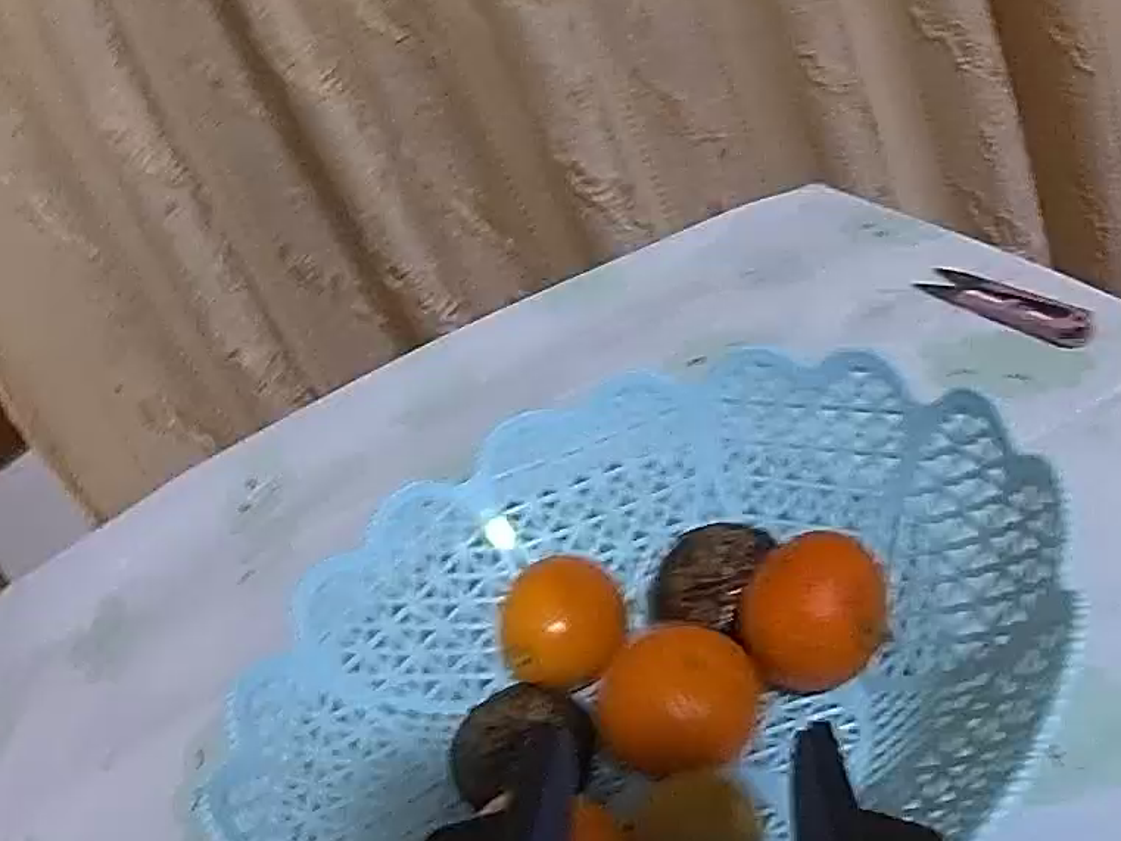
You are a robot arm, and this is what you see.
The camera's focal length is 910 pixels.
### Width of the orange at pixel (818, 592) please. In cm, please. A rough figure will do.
It's about 3 centimetres across.

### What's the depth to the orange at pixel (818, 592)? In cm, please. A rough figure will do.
It's roughly 21 centimetres from the lens.

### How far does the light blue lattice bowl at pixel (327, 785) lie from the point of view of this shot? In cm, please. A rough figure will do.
Maybe 22 centimetres.

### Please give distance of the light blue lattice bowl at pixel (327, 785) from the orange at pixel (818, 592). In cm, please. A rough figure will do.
Looks like 14 centimetres.

